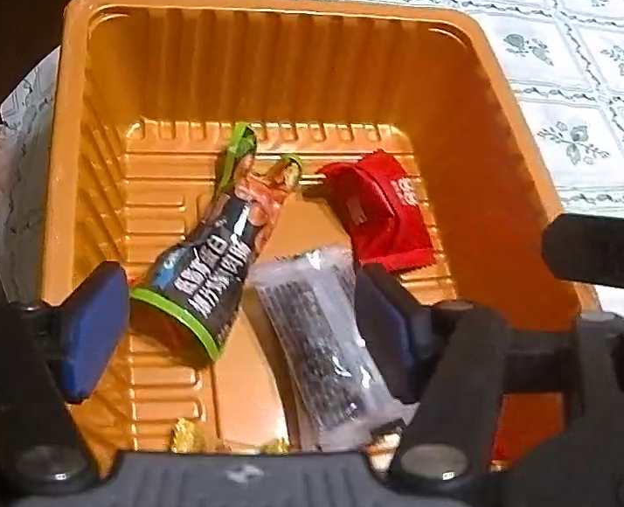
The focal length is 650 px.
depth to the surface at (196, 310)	25.9 centimetres
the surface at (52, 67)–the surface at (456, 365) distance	35.4 centimetres
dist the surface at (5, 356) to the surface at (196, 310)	17.5 centimetres
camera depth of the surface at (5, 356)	8.4 centimetres
